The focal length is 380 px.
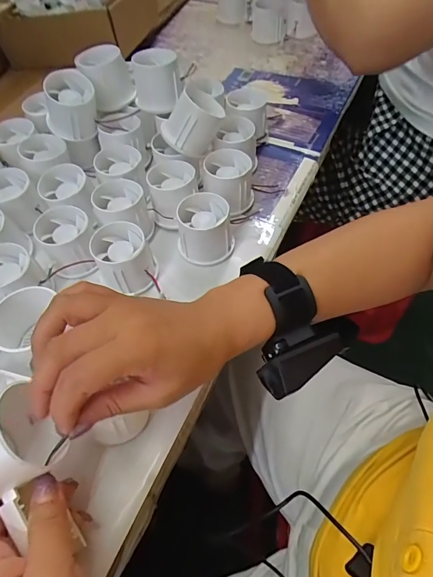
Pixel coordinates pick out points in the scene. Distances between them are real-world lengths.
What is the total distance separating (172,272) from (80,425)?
0.619 feet

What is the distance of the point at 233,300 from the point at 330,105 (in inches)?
15.69

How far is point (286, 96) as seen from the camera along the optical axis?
1.812 feet

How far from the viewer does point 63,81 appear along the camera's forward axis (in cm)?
41.5

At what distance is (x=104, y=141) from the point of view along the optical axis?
433 millimetres

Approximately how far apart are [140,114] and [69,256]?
0.658 ft

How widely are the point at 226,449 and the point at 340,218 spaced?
54.7 centimetres

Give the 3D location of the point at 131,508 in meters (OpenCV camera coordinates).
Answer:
(-0.061, 0.158, 0.271)

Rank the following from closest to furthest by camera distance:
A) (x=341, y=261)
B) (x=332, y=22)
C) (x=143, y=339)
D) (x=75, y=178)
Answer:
(x=143, y=339)
(x=341, y=261)
(x=75, y=178)
(x=332, y=22)

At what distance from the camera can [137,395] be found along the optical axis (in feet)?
0.78

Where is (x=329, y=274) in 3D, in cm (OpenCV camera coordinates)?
(9.3, -1.2, 31.3)

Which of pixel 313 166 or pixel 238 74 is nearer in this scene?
pixel 313 166

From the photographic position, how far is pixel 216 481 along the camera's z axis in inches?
34.37

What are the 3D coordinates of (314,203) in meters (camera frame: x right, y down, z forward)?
(0.196, -0.172, 0.761)

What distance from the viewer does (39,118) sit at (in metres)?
0.46

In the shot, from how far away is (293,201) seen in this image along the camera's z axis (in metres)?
0.43

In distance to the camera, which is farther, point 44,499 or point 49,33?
point 49,33

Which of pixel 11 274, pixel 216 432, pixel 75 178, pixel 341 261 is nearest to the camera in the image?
pixel 341 261

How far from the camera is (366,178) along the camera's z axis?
0.68 meters

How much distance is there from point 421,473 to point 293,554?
0.23 meters

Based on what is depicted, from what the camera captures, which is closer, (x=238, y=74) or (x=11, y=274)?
(x=11, y=274)

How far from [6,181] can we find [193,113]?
0.706 feet

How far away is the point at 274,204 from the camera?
42.8 centimetres
